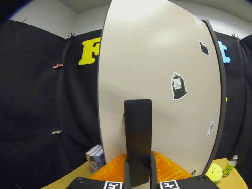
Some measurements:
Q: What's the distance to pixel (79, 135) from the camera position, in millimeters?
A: 909 mm.
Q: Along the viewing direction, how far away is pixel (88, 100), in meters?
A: 0.88 m.
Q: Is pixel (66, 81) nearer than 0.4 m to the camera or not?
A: No.
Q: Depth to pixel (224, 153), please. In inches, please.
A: 24 in.
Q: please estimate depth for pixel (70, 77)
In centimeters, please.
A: 92 cm.
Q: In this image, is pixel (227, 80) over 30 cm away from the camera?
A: Yes.
